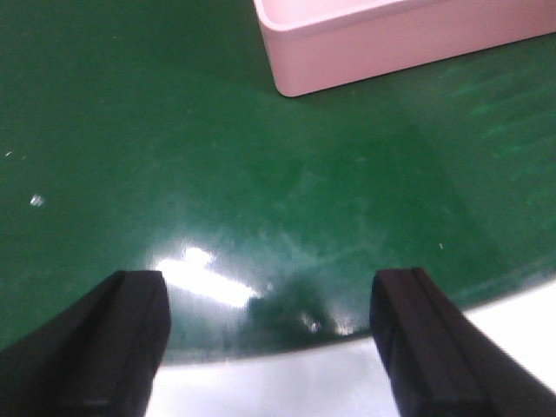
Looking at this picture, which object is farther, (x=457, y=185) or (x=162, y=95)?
(x=162, y=95)

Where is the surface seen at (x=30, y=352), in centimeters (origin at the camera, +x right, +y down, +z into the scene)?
(-4.1, 2.8, 7.5)

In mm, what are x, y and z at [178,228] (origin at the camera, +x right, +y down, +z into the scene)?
(-65, 29, 313)

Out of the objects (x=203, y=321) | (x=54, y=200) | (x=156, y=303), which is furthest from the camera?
(x=54, y=200)

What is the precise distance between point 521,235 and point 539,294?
0.126ft

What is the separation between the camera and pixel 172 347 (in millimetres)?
282

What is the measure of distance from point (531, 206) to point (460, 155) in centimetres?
5.6

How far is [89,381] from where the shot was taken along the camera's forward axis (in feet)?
0.243

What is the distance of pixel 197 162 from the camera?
331 mm

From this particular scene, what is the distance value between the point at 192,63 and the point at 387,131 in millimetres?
170

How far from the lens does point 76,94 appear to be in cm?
36.4

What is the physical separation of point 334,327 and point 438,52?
219 millimetres

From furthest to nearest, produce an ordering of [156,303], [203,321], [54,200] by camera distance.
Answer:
[54,200]
[203,321]
[156,303]

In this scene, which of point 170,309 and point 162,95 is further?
point 162,95

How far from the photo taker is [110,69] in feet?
1.211

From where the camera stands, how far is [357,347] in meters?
0.267

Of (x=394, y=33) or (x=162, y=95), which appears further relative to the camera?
(x=162, y=95)

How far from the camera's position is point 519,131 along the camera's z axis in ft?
1.024

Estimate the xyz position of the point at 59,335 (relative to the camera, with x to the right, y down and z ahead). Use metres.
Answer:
(-0.038, 0.027, 0.080)

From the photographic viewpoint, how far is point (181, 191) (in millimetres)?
324

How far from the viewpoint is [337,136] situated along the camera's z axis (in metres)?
0.329

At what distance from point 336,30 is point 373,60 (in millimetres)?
57

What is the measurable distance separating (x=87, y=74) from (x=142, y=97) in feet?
0.182
